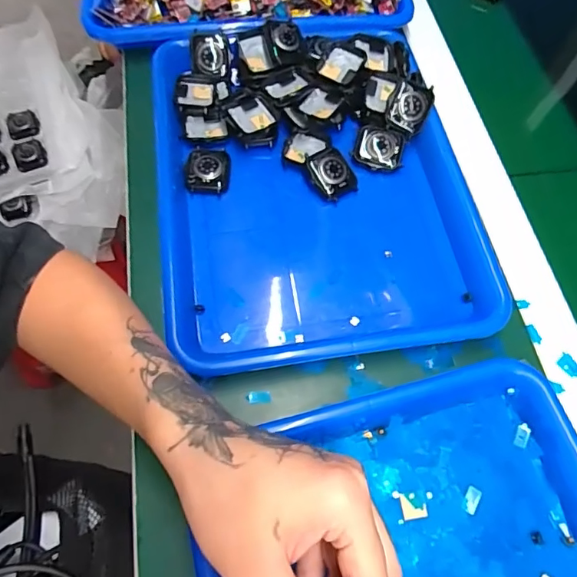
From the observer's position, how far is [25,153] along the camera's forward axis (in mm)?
600

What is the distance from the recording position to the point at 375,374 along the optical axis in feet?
1.14

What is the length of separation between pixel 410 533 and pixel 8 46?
821 mm

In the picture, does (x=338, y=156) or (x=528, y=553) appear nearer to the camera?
(x=528, y=553)

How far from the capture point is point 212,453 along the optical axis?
0.22 meters

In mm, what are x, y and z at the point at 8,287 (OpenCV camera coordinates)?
(-185, -1, 311)

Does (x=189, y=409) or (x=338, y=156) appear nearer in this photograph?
(x=189, y=409)

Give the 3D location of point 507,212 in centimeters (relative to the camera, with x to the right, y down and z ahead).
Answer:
(20.1, -6.9, 43.3)

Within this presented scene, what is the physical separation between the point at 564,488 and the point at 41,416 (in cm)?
102.1

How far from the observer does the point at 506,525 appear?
0.983 ft

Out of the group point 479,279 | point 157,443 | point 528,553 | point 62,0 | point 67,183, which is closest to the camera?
point 157,443

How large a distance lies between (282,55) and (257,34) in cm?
3.6

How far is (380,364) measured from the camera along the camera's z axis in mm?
351

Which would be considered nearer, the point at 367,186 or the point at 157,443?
the point at 157,443

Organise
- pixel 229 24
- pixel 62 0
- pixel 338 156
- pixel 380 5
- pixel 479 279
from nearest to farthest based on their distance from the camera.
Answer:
pixel 479 279 < pixel 338 156 < pixel 229 24 < pixel 380 5 < pixel 62 0

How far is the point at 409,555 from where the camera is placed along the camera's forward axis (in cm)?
29.0

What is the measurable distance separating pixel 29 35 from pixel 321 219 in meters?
0.62

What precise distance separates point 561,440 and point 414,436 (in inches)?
3.72

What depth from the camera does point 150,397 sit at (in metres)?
0.25

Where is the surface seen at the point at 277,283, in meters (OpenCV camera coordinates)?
(-0.009, -0.004, 0.369)

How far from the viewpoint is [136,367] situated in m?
0.26

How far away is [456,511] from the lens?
0.30 metres

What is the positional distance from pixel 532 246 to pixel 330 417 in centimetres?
24.9
